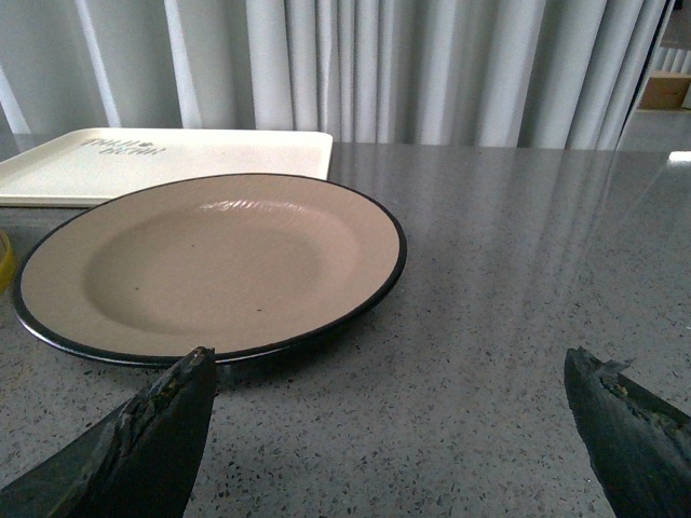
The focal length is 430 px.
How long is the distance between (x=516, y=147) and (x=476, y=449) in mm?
589

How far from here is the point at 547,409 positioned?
0.712 ft

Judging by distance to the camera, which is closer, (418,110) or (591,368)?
(591,368)

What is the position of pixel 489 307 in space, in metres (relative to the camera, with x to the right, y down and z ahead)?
(0.099, 0.029, 0.295)

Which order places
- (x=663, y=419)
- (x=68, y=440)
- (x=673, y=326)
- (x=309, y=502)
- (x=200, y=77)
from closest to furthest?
(x=663, y=419), (x=309, y=502), (x=68, y=440), (x=673, y=326), (x=200, y=77)

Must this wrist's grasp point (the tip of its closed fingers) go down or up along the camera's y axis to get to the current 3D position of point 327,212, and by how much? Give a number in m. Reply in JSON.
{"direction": "up", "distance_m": 0.063}

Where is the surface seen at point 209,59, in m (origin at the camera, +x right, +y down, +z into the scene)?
(-0.196, -0.296, 0.617)

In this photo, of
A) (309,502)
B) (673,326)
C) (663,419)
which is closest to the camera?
(663,419)

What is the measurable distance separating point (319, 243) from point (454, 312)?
0.108 m

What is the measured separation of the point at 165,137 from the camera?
64.1 cm

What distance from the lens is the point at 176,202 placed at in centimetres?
33.9

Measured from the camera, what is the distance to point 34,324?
0.199 meters

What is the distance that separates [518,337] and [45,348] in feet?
0.933

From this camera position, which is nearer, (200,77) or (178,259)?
(178,259)

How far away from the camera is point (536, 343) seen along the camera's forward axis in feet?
0.860

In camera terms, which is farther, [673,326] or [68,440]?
[673,326]

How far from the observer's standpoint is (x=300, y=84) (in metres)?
0.620

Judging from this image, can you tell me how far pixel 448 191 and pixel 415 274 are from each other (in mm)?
197

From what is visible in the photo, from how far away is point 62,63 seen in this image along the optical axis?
664 mm

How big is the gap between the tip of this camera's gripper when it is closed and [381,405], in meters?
0.127

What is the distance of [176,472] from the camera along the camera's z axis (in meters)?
0.082

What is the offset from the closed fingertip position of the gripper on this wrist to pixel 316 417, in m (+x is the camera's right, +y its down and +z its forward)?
(-0.022, 0.052, 0.109)

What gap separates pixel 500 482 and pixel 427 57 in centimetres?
58.8

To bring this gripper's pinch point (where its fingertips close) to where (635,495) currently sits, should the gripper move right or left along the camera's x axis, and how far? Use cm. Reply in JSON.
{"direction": "right", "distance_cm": 4.5}

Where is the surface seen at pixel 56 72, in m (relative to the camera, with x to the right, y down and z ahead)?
(-0.452, -0.300, 0.666)

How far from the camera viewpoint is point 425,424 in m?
0.207

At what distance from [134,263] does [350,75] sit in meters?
0.439
